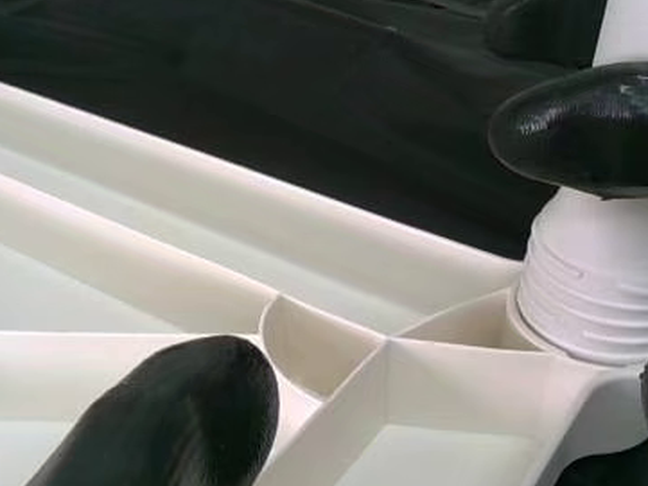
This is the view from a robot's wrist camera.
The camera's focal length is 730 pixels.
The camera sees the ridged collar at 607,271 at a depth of 17.8 centimetres.
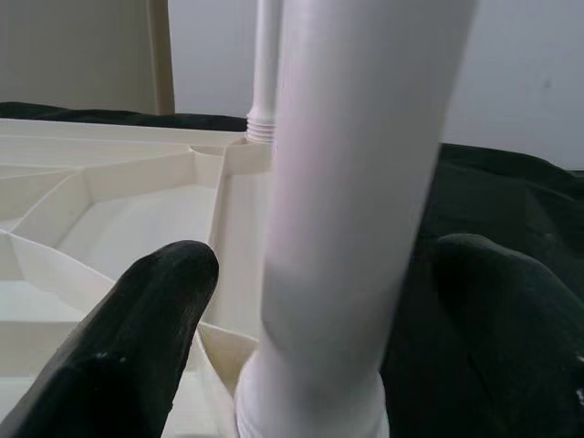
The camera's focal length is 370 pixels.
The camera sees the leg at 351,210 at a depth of 7.1 centimetres.
